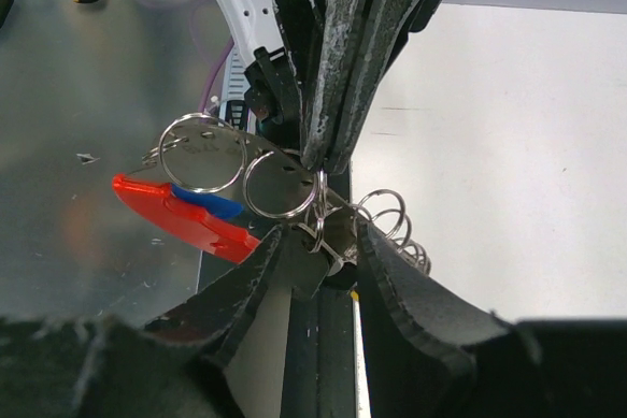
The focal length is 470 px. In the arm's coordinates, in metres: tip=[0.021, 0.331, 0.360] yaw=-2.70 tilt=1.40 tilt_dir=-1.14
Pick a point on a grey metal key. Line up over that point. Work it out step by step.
Grey metal key: pixel (307, 269)
Where the gripper would land: (321, 246)
Error right in the picture ≈ -0.006 m
Error up in the picture ≈ -0.007 m
Picture right, in the arm's axes = (cos(yaw), sin(yaw)) = (cos(-2.70), sin(-2.70)) = (-0.904, -0.427)
Picture up, in the arm's axes = (-sin(yaw), cos(yaw)) = (0.427, -0.904)
Move = error right * picture right + error up * picture up = -0.006 * (-0.904, -0.427) + (-0.007) * (0.427, -0.904) = (0.002, 0.009) m
Goal = tip + move = (0.021, 0.331) + (0.002, 0.009) = (0.023, 0.340) m
Distance to move = sqrt(0.002^2 + 0.009^2) = 0.009 m
Already lined up (within 0.02 m)? 0.009 < 0.02, so yes
